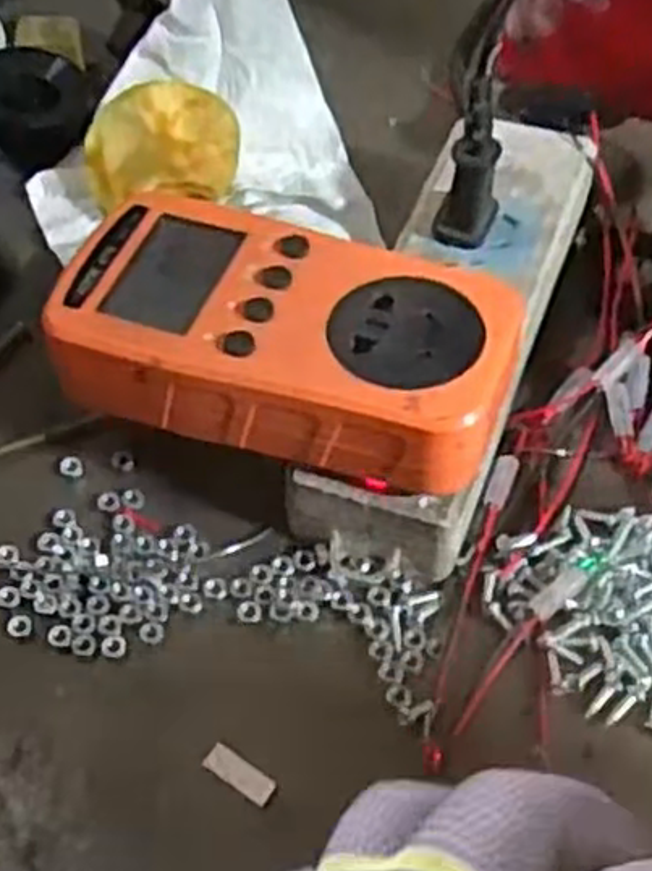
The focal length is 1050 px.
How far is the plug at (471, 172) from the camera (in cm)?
33.9
